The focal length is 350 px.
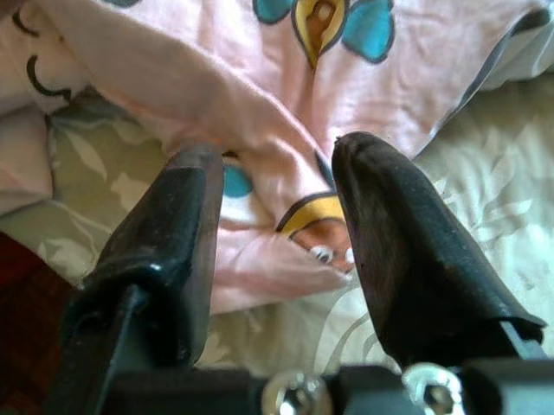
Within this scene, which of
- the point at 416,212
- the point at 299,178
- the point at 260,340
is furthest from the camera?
the point at 260,340

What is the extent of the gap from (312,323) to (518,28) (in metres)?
0.226

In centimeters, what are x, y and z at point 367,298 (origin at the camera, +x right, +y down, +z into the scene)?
(2.3, 2.4, 8.6)

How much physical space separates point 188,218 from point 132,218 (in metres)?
0.011

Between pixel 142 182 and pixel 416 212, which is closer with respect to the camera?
pixel 416 212

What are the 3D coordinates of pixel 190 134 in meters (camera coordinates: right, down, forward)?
(-0.055, -0.046, 0.231)

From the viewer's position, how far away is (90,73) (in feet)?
0.728

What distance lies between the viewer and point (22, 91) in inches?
8.77

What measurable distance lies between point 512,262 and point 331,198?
14.9 cm

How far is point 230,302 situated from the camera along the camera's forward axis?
0.197 meters

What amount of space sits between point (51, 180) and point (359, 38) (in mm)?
244

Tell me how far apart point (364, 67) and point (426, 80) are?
39 millimetres

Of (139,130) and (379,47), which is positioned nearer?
(379,47)

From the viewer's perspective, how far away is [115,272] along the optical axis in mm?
63

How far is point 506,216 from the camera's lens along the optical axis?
0.249 meters

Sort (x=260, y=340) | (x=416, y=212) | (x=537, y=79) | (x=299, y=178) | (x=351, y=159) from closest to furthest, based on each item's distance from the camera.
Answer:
(x=416, y=212)
(x=351, y=159)
(x=299, y=178)
(x=260, y=340)
(x=537, y=79)

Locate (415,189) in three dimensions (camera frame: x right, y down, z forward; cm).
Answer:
(2.7, -0.3, 6.5)

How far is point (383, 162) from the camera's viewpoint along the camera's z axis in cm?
7.3

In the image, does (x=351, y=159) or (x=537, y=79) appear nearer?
(x=351, y=159)

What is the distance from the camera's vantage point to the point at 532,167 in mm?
261

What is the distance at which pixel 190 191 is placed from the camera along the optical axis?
0.222 ft

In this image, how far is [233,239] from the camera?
0.657 feet

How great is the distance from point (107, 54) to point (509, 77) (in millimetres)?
264
